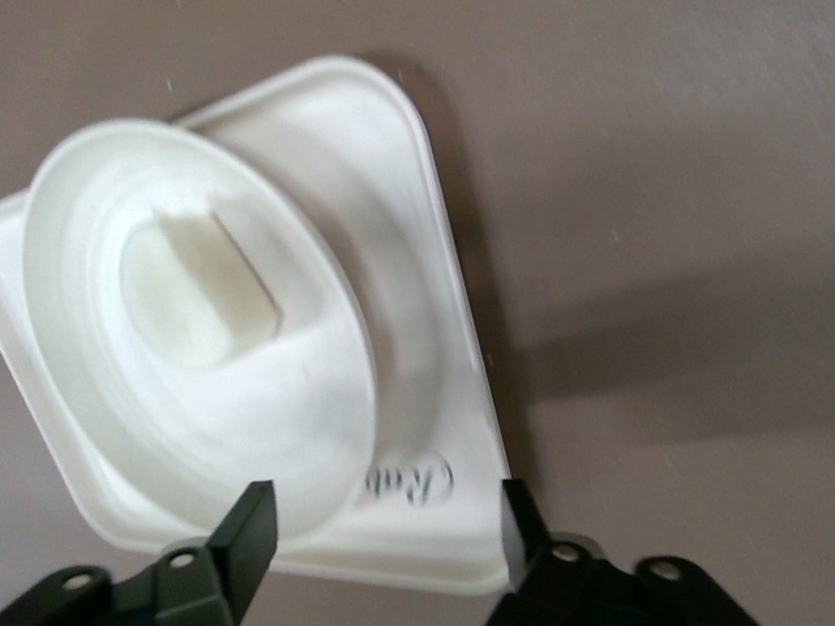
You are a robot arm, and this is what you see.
For the fingertips to be even with the bun at (202, 286), the arm must advance 40 millimeters.
The horizontal offset in the image from the tool tip to the bun at (202, 286) is 73 millimeters to the left.
